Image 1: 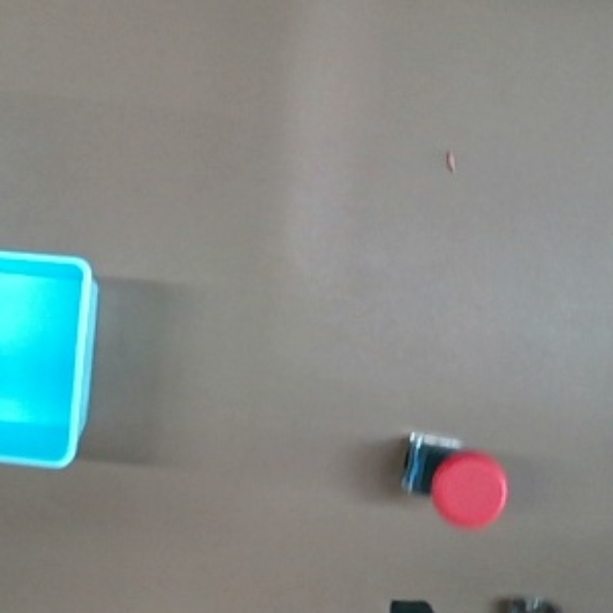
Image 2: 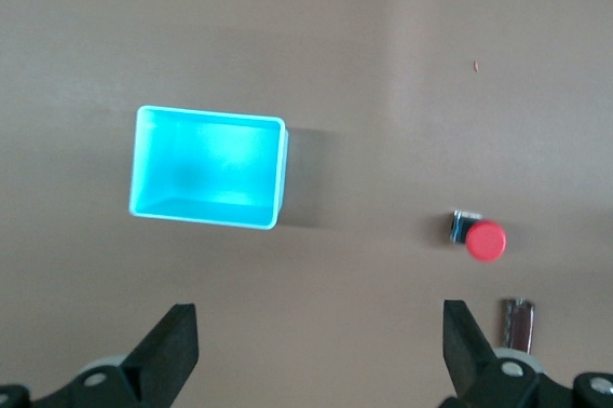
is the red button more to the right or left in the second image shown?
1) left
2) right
2) right
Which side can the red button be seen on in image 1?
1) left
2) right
2) right
